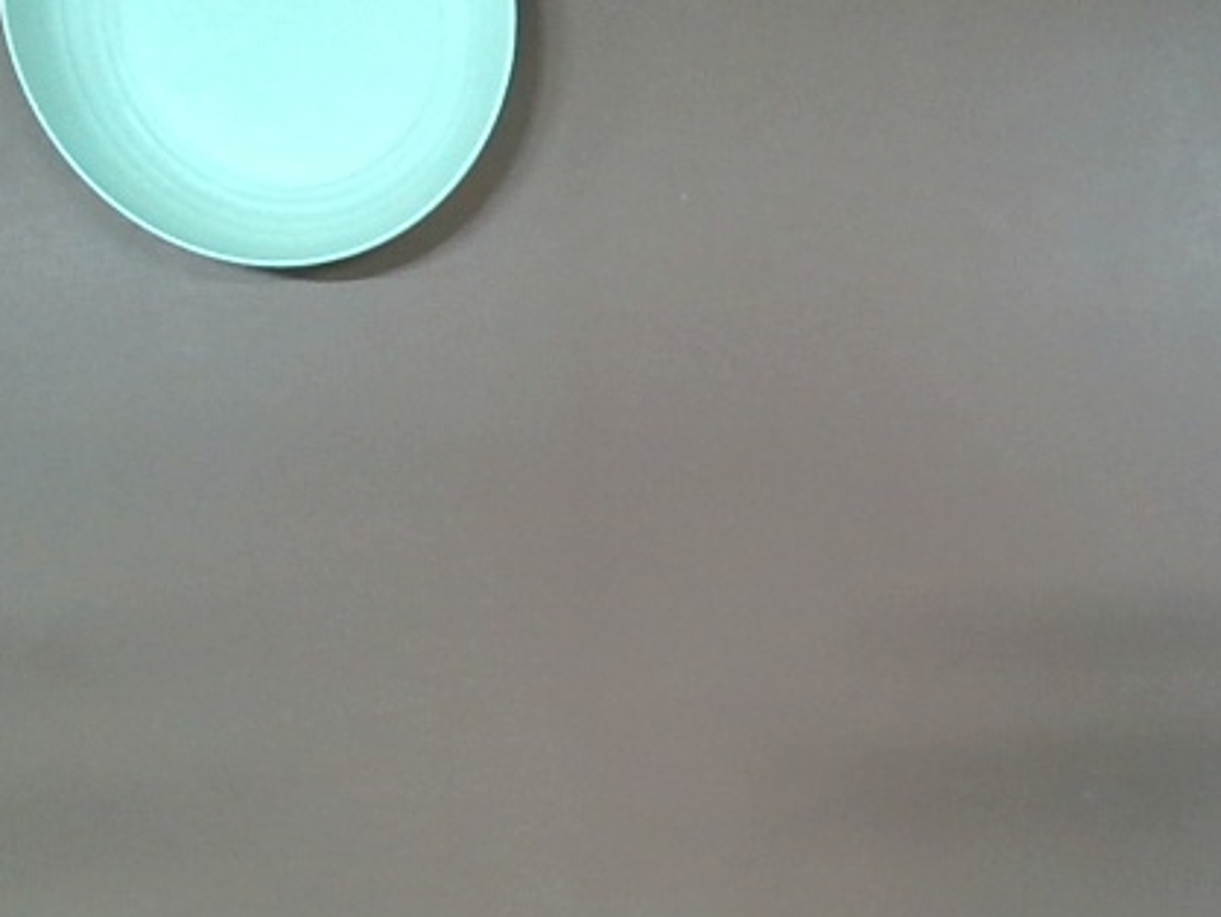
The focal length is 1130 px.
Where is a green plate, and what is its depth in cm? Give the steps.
Pixel: (258, 56)
Opposite edges: (13, 64), (512, 64)
Apparent size = 512 - 13 = 499 px
True size ≈ 22.2 cm
Distance from the camera = focal length * true size / apparent size = 1130 * 22.2 / 499 = 50.3 cm
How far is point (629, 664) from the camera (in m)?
0.589
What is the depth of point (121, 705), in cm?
58.1
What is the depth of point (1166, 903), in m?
0.626
